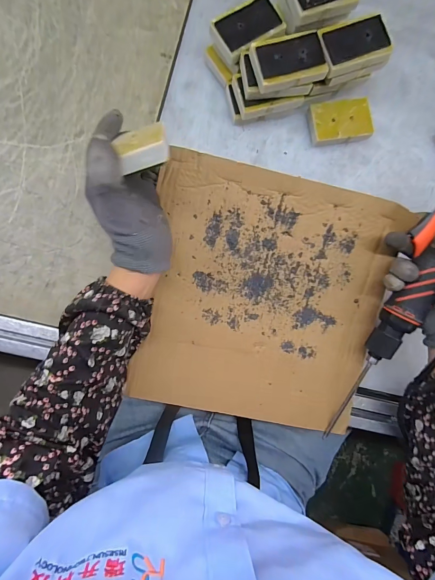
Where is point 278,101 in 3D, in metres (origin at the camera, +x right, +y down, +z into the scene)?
(0.075, -0.233, 0.378)

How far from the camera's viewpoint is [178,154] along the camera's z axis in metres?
0.321

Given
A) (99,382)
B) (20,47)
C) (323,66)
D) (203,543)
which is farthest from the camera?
(20,47)

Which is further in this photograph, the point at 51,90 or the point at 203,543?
the point at 51,90

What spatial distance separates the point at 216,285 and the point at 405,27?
47.5 centimetres

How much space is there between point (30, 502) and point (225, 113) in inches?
18.23

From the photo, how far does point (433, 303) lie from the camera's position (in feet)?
1.069

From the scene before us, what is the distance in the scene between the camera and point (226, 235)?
346 millimetres

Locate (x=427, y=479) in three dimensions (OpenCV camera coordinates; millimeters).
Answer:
(232, 209, 336)

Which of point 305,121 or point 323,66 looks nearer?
point 323,66

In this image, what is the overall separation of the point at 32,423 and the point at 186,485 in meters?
0.149

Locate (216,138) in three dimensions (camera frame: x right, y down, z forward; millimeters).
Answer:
(-2, -202, 405)

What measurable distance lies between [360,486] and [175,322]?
3.839 feet

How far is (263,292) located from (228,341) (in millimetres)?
73

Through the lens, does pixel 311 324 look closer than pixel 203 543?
No

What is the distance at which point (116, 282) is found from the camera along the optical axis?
0.288m

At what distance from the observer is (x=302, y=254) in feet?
1.169

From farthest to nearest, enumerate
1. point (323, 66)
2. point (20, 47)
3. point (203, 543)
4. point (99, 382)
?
point (20, 47)
point (323, 66)
point (99, 382)
point (203, 543)

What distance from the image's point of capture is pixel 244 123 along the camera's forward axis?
0.410 m

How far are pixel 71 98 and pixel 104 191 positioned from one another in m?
0.245

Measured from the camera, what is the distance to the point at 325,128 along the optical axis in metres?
0.402

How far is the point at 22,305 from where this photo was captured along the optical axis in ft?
1.201

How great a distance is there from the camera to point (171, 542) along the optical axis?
0.703 ft
